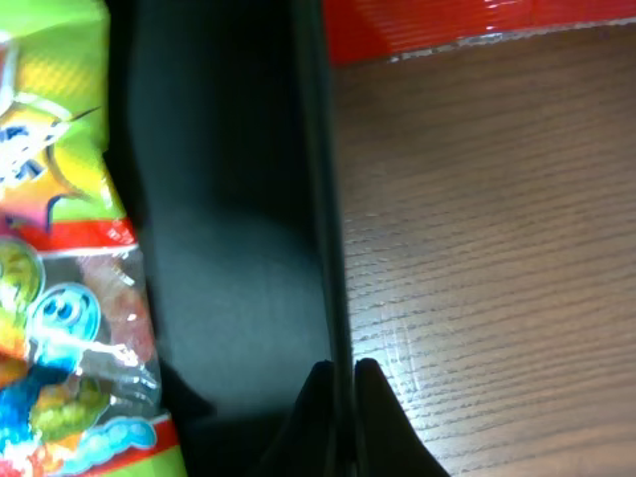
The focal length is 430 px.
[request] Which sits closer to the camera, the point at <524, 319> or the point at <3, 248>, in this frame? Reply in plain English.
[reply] It looks like the point at <3, 248> is nearer.
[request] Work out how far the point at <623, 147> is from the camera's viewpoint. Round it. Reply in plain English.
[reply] Approximately 14 cm.
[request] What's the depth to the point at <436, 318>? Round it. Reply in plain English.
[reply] Roughly 15 cm.
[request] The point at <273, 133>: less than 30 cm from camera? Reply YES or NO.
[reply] YES
